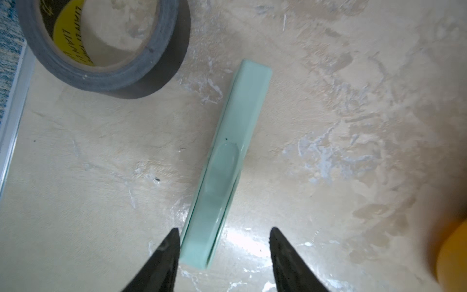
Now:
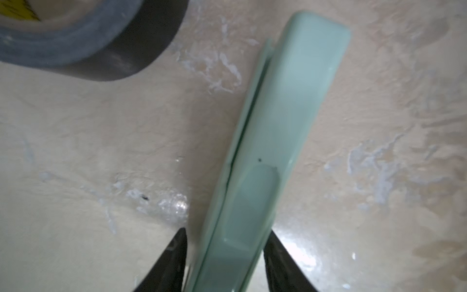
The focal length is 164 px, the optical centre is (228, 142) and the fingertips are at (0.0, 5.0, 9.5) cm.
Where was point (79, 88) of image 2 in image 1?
[115, 104]
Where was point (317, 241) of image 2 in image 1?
[283, 208]
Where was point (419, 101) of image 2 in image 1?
[341, 105]
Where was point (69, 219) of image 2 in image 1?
[102, 198]
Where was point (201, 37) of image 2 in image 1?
[195, 69]
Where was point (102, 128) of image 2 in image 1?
[129, 130]
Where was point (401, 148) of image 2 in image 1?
[333, 137]
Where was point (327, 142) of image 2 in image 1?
[283, 135]
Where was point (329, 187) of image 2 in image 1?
[287, 166]
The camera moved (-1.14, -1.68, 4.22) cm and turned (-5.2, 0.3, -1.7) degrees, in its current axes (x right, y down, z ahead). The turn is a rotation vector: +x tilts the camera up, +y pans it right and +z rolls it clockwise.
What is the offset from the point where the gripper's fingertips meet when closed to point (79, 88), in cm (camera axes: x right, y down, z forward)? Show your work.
In image 1: (115, 104)
Lens distortion: small
With the camera's turn undone = (115, 104) rotated by (5.2, -0.3, 1.7) degrees = (112, 84)
Disparity in x = 112 − 79 = 33 px
Pixels from centre = 112 − 228 = -116 px
Depth = (focal length × move right − pixels from centre × move ahead) ÷ disparity = (164 × (-1.14) − (-116) × 4.22) ÷ 33 = (-186.96 − (-489.52)) ÷ 33 = 302.56 ÷ 33 = 9.2 cm
Right of the camera ≈ -8.4 cm
Down from the camera ≈ -2.8 cm
Offset = (right, down, depth) − fingertips = (-8.4, -2.8, 9.2) − (0.0, 5.0, 9.5) = (-8.4, -7.8, -0.3) cm
Is that point where the fingertips would close? no
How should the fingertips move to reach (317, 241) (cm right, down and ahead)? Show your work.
In image 1: (283, 208)
Lens distortion: small
With the camera's turn undone = (283, 208) rotated by (5.2, -0.3, 1.7) degrees = (279, 193)
Disparity in y = 193 − 241 = -48 px
Pixels from centre = 193 − 142 = 51 px
Depth = (focal length × move down − pixels from centre × move ahead) ÷ disparity = (164 × (-1.68) − 51 × 4.22) ÷ (-48) = (-275.52 − 215.22) ÷ (-48) = -490.74 ÷ (-48) = 10.2 cm
Right of the camera ≈ 5.6 cm
Down from the camera ≈ 5.8 cm
Offset = (right, down, depth) − fingertips = (5.6, 5.8, 10.2) − (0.0, 5.0, 9.5) = (5.6, 0.8, 0.7) cm
Is that point where the fingertips would close? no
